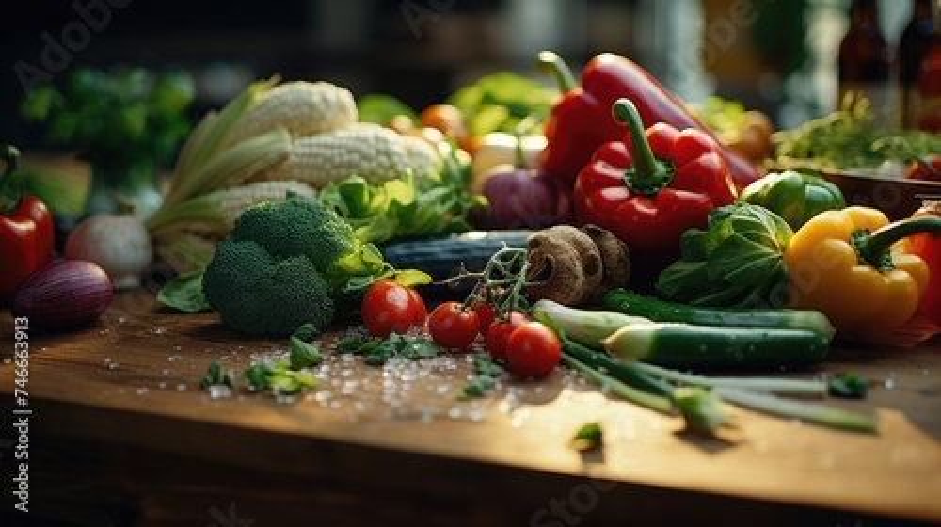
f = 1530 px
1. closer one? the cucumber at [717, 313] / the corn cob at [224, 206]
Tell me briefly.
The cucumber is closest.
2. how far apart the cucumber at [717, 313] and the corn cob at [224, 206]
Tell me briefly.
It's about 0.357 metres.
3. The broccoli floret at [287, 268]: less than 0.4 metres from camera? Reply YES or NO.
NO
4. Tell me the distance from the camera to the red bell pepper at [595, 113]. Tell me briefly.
Approximately 1.067 metres.
